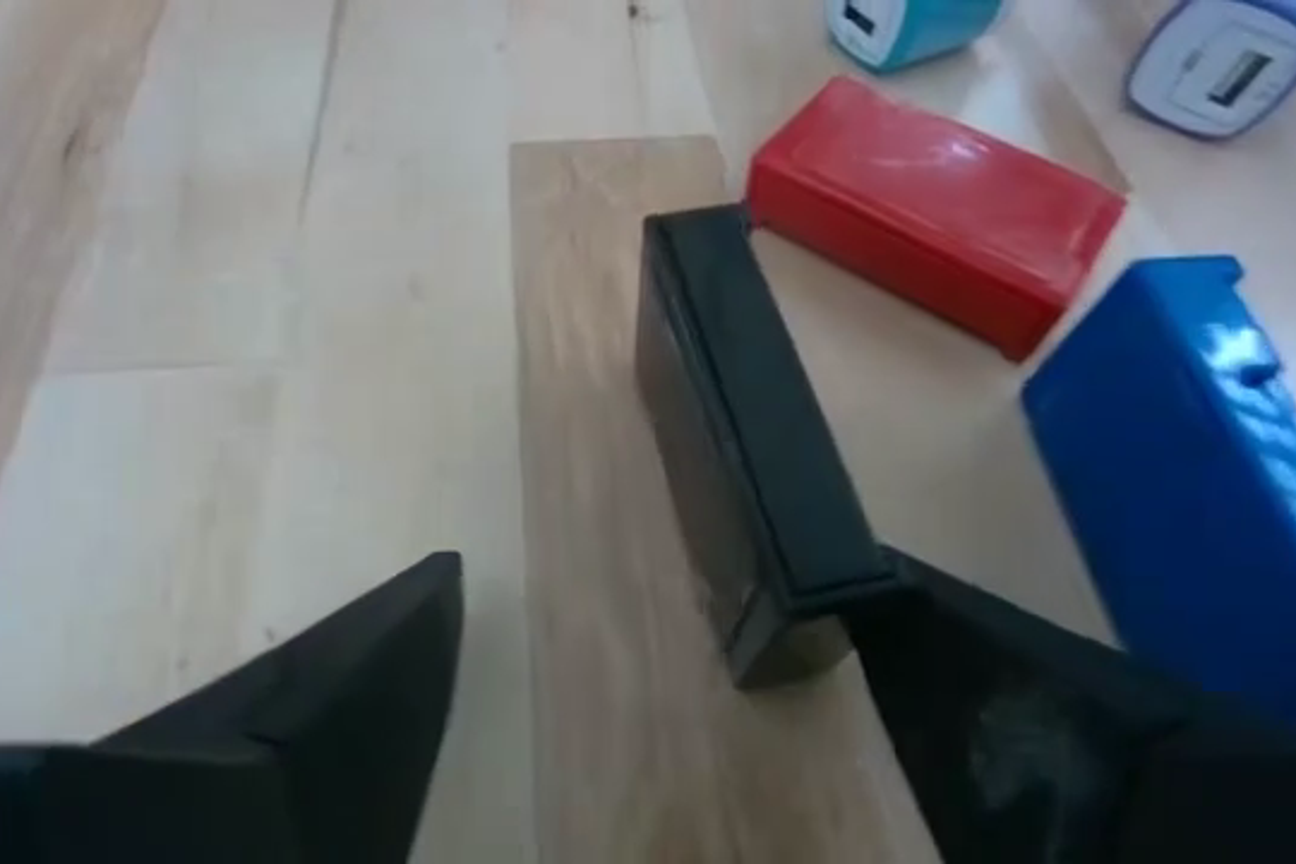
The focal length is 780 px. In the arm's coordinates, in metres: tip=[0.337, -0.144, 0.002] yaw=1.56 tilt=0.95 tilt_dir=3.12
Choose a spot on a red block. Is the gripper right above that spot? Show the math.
Red block: pixel (937, 205)
Where the gripper would land: (659, 602)
Error right in the image ~ 0.052 m
Error up in the image ~ 0.069 m
Image right, in the arm's axes = (cos(yaw), sin(yaw)) = (cos(1.56), sin(1.56)) = (0.011, 1.000)
Image up, in the arm's axes = (-sin(yaw), cos(yaw)) = (-1.000, 0.011)
Move = error right * image right + error up * image up = 0.052 * (0.011, 1.000) + 0.069 * (-1.000, 0.011) = (-0.068, 0.053) m
New position = tip + move = (0.337, -0.144) + (-0.068, 0.053) = (0.269, -0.091) m
Distance to move = sqrt((-0.068)**2 + 0.053**2) = 0.086 m
Lined up (within 0.02 m)? 0.086 >= 0.02, so no
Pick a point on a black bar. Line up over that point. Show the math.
Black bar: pixel (745, 433)
Where the gripper would land: (659, 602)
Error right in the image ~ 0.008 m
Error up in the image ~ 0.006 m
Image right, in the arm's axes = (cos(yaw), sin(yaw)) = (cos(1.56), sin(1.56)) = (0.011, 1.000)
Image up, in the arm's axes = (-sin(yaw), cos(yaw)) = (-1.000, 0.011)
Move = error right * image right + error up * image up = 0.008 * (0.011, 1.000) + 0.006 * (-1.000, 0.011) = (-0.006, 0.008) m
New position = tip + move = (0.337, -0.144) + (-0.006, 0.008) = (0.331, -0.136) m
Distance to move = sqrt((-0.006)**2 + 0.008**2) = 0.010 m
Lined up before the move (within 0.02 m)? 0.010 < 0.02, so yes
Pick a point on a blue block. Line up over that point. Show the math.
Blue block: pixel (1210, 490)
Where the gripper would land: (659, 602)
Error right in the image ~ 0.069 m
Error up in the image ~ 0.004 m
Image right, in the arm's axes = (cos(yaw), sin(yaw)) = (cos(1.56), sin(1.56)) = (0.011, 1.000)
Image up, in the arm's axes = (-sin(yaw), cos(yaw)) = (-1.000, 0.011)
Move = error right * image right + error up * image up = 0.069 * (0.011, 1.000) + 0.004 * (-1.000, 0.011) = (-0.003, 0.069) m
New position = tip + move = (0.337, -0.144) + (-0.003, 0.069) = (0.334, -0.075) m
Distance to move = sqrt((-0.003)**2 + 0.069**2) = 0.069 m
Lined up before the move (within 0.02 m)? 0.069 >= 0.02, so no
